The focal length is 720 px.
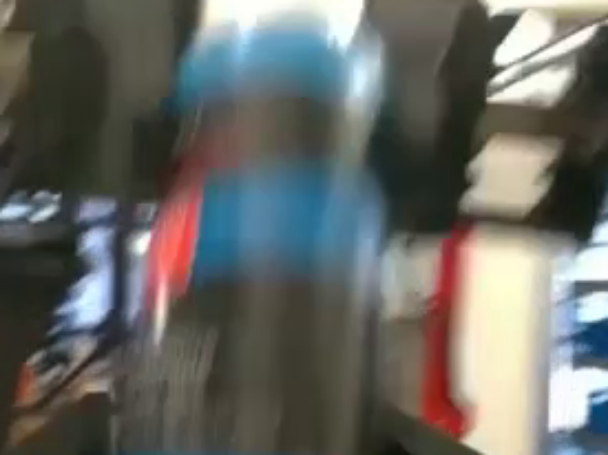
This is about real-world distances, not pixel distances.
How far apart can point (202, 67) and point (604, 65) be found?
0.13 meters

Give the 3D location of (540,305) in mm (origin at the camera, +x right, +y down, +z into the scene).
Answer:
(1390, 484, 4588)

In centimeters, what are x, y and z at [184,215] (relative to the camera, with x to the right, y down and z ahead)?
(-1.6, -0.2, 9.5)

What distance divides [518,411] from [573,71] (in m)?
4.58

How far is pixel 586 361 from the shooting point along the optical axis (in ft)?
16.26

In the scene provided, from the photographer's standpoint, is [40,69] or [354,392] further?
[40,69]

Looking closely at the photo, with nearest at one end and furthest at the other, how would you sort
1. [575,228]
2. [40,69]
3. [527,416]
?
[40,69]
[575,228]
[527,416]

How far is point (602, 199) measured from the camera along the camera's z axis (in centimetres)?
19.6

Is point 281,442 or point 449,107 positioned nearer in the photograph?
point 281,442

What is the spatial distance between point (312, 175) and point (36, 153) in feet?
0.29

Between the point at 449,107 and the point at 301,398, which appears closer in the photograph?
the point at 301,398

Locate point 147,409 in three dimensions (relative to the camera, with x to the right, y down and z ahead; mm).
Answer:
(-19, 22, 84)

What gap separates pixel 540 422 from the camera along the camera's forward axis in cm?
449.7

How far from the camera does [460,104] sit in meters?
0.17

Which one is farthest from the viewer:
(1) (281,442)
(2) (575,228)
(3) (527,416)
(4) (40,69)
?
(3) (527,416)

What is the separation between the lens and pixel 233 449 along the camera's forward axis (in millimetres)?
80

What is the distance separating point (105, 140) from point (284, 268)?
77mm

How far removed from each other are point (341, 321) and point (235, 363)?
0.046 ft

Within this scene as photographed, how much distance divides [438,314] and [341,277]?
574 millimetres

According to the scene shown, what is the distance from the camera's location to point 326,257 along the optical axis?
0.09m

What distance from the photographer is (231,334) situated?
0.09 metres

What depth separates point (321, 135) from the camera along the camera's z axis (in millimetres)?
99

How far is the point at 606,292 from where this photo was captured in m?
5.07
